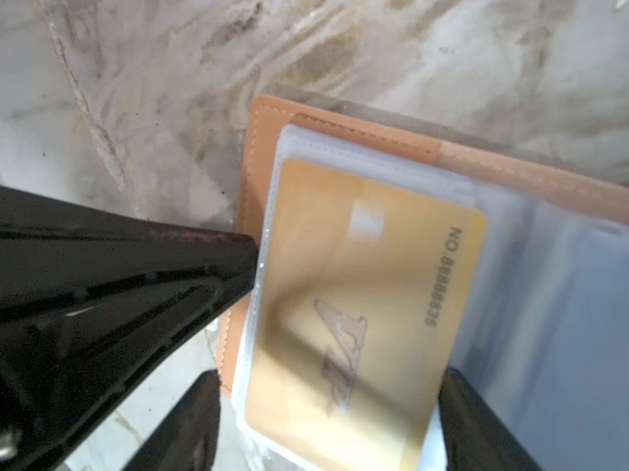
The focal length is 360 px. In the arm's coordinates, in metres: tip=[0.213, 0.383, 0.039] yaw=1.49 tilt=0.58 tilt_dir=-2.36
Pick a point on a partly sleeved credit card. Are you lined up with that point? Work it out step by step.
Partly sleeved credit card: pixel (356, 310)
Going straight down, the gripper lands at: (337, 381)
Gap right in the image ≈ 0.005 m
Gap up in the image ≈ 0.020 m
Image right, in the arm's axes = (cos(yaw), sin(yaw)) = (cos(1.49), sin(1.49)) = (0.081, 0.997)
Image up, in the arm's axes = (-sin(yaw), cos(yaw)) = (-0.997, 0.081)
Move = gap right × image right + gap up × image up = 0.005 × (0.081, 0.997) + 0.020 × (-0.997, 0.081) = (-0.020, 0.007) m
Target = tip + move = (0.213, 0.383) + (-0.020, 0.007) = (0.193, 0.390) m
Distance to move = √((-0.020)² + 0.007²) = 0.021 m
Lined up (within 0.02 m)? 0.021 ≥ 0.02, so no
